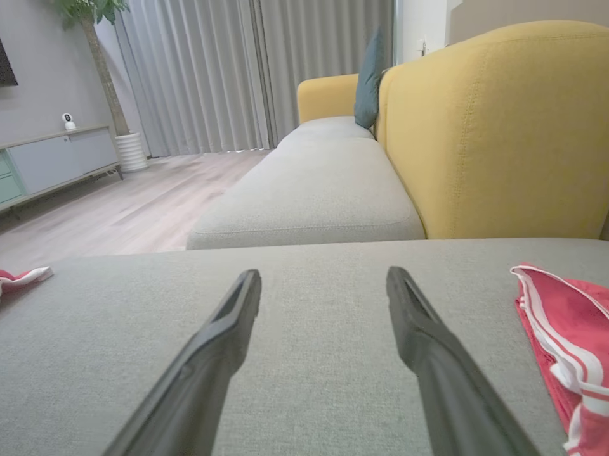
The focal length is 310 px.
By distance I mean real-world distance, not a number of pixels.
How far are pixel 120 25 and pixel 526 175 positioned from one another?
4.404 m

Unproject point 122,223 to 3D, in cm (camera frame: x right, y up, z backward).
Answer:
(-108.8, 2.5, -191.4)

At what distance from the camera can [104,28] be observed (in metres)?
3.416

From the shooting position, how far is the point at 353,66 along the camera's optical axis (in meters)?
3.477

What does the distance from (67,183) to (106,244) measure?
4.139 feet

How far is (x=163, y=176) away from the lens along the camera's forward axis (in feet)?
9.900

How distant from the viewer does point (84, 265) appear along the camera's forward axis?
1.855ft

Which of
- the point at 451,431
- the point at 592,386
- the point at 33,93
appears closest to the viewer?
the point at 451,431

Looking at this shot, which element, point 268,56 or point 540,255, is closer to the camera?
point 540,255

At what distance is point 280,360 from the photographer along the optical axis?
281mm

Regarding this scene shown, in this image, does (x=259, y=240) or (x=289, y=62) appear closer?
(x=259, y=240)

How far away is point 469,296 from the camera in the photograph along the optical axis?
1.093 feet

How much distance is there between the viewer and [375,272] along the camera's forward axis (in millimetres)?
397

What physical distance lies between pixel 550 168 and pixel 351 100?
2.426m

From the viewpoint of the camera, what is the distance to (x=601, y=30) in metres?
0.459

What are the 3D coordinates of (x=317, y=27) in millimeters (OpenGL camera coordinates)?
(138, 2082, -3382)

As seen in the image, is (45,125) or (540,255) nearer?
(540,255)

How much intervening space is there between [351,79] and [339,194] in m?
2.307

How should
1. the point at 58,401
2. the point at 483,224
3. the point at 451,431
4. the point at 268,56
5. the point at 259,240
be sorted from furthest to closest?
the point at 268,56 → the point at 259,240 → the point at 483,224 → the point at 58,401 → the point at 451,431

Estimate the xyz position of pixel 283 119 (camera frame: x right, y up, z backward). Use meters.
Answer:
(-0.237, 1.266, -3.781)

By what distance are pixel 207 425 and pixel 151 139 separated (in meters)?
4.554

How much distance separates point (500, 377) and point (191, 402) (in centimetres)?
26.7

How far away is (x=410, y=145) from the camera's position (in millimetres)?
896
